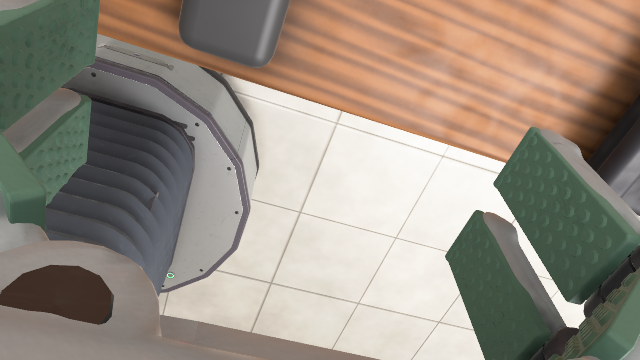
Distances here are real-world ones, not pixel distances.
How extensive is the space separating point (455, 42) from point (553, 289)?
145.6 cm

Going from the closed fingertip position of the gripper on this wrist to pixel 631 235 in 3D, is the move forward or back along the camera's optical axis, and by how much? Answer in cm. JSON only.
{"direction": "back", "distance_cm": 3.9}

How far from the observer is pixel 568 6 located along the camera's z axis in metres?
0.29

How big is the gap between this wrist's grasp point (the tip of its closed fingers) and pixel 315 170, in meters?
1.12

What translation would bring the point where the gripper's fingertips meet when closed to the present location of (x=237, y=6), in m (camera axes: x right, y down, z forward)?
(-0.043, -0.088, 0.135)

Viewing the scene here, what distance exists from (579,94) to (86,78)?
2.592 feet

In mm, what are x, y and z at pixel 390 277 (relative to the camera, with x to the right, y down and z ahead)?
(224, 310, 1475)

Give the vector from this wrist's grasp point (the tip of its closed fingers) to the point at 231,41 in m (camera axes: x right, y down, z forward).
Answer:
(-0.048, -0.072, 0.146)

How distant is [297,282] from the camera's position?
4.862 feet

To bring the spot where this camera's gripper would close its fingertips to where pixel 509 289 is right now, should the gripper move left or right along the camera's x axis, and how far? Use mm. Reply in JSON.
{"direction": "right", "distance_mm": 52}

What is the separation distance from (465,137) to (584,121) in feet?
0.28

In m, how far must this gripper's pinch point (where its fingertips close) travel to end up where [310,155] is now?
1.09

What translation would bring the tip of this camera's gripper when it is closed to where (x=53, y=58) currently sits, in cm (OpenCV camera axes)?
(-4.9, -1.4, -3.6)

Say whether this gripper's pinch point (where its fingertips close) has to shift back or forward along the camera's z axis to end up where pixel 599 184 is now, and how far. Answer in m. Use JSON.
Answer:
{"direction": "back", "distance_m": 0.025}

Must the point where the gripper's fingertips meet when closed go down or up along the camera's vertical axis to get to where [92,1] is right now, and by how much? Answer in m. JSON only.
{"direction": "up", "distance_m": 0.029}

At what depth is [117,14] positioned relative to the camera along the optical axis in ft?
0.96

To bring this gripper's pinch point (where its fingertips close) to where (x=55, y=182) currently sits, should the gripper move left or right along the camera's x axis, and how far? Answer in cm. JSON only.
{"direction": "left", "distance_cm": 6.0}

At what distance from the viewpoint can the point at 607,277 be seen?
3.74 inches

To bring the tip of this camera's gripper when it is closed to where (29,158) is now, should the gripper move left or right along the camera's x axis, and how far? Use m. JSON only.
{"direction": "left", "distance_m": 0.056}

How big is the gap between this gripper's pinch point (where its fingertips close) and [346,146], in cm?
108.5
